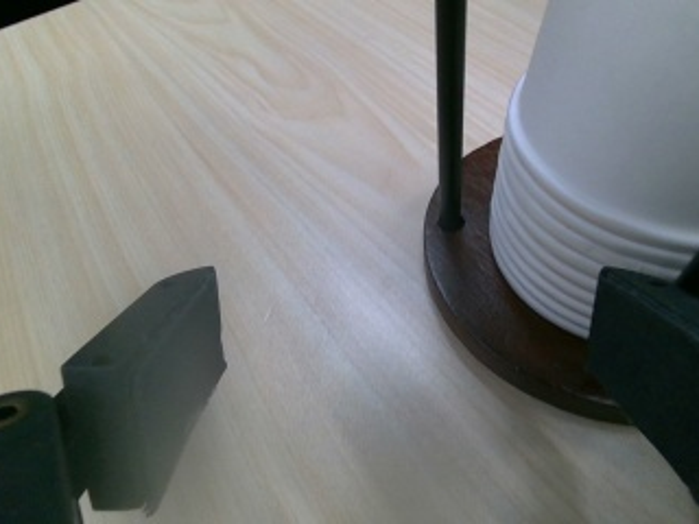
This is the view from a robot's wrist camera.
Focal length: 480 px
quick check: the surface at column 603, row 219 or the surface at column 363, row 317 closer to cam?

Pretty sure it's the surface at column 603, row 219.

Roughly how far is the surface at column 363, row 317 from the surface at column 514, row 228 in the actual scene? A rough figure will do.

About 53mm apart.

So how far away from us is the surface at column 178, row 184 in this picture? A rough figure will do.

I'd estimate 197mm.

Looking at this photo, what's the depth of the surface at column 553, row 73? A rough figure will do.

About 92mm from the camera.

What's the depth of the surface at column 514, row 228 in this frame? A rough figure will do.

Somewhere near 122mm.

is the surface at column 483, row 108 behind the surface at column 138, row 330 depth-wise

yes

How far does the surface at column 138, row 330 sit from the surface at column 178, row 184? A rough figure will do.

I'd say 143mm.

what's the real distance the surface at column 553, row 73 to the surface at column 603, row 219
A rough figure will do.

About 31mm, straight-line.

